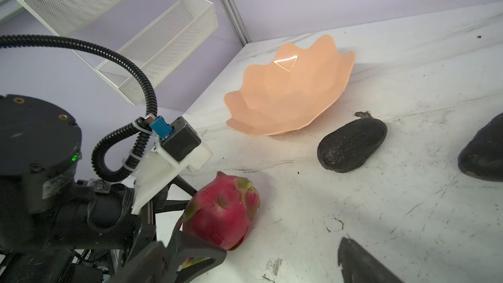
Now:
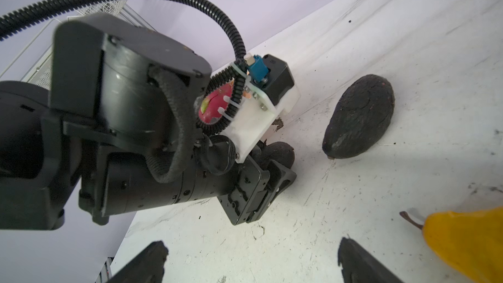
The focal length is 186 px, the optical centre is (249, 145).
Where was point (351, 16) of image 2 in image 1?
[480, 32]
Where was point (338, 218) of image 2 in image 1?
[463, 243]
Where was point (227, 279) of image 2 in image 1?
[283, 262]
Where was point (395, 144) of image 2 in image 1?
out of view
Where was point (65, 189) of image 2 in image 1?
moved
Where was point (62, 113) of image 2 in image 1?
moved
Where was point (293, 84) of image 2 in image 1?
moved
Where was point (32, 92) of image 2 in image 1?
moved
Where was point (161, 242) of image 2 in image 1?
on the gripper
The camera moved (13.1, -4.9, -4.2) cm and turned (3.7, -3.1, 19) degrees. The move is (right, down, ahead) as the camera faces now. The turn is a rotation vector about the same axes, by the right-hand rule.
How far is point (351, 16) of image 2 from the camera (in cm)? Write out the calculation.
In image 1: (480, 32)
Lens distortion: small, but non-square pixels can throw off triangulation
Depth by eye: about 33.4 cm
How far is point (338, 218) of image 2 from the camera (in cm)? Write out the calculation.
In image 1: (463, 243)
Lens distortion: small, but non-square pixels can throw off triangulation
Depth by eye: about 19.8 cm
